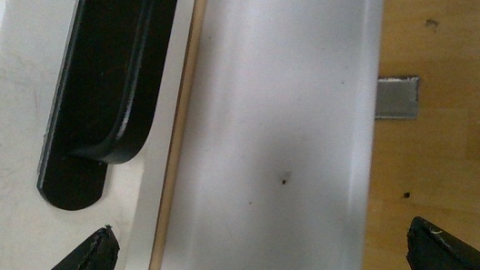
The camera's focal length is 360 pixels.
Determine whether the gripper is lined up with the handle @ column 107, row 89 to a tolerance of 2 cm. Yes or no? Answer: no
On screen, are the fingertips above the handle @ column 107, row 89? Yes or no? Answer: no
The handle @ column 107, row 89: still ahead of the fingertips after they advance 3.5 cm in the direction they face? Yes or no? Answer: yes
